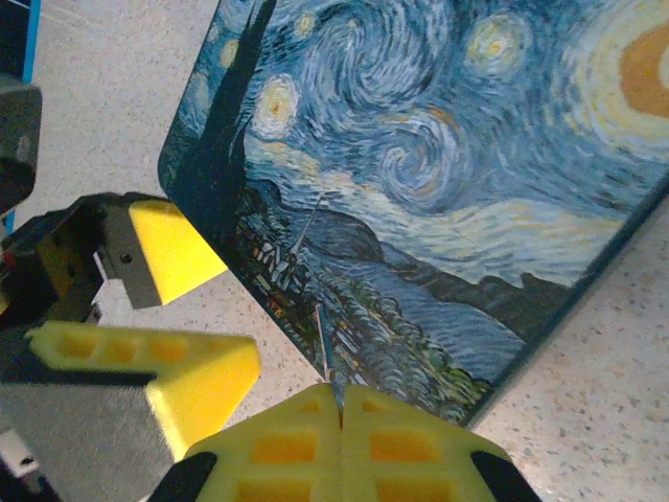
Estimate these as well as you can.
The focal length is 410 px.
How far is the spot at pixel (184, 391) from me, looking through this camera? 4.3 inches
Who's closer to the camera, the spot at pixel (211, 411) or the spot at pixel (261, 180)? the spot at pixel (211, 411)
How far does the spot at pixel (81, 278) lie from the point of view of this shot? 7.4 inches
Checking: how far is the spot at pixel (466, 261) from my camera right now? 4.0 inches
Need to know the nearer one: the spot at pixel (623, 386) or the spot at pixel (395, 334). the spot at pixel (395, 334)
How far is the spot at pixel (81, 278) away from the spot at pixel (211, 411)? 4.4 inches
